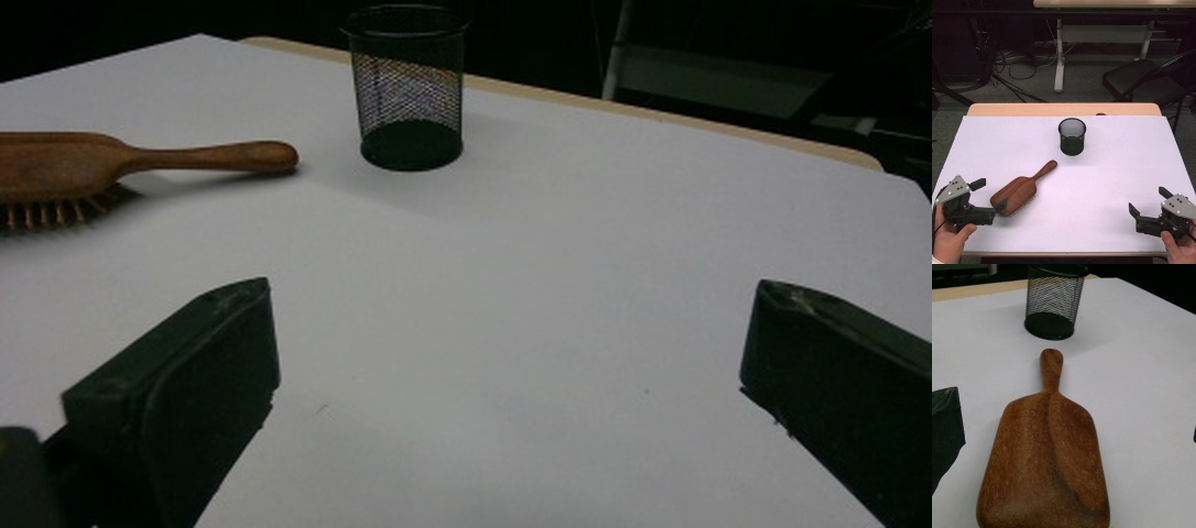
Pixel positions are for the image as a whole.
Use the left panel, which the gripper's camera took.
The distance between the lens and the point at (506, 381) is 0.22 metres.
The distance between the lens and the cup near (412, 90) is 0.32 metres.
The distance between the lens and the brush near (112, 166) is 0.30 metres.
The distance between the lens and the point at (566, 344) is 0.23 metres.
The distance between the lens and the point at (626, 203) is 0.33 metres.
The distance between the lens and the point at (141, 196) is 0.33 metres.
